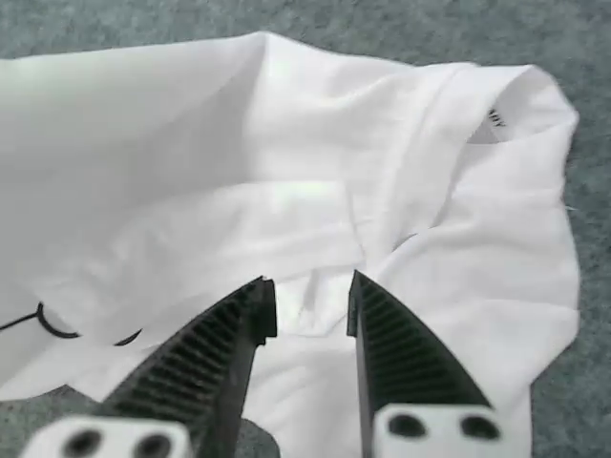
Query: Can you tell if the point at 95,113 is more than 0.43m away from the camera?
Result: No
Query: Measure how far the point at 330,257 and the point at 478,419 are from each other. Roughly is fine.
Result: 0.11m
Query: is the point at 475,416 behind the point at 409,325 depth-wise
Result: No
